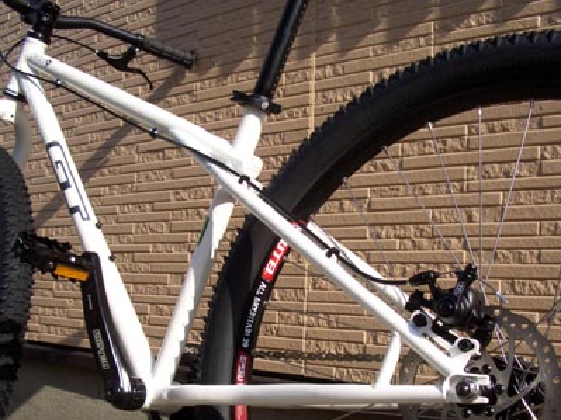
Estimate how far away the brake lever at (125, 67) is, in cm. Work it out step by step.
Edge pixels: (95, 52), (153, 86)
Real size ≈ 14.1 cm
Size in pixels = √((153 − 95)² + (86 − 52)²) = 67 px
Focal length ≈ 710 px
Depth = focal length × real size ÷ size in pixels = 710 × 14.1 ÷ 67 = 149.4 cm
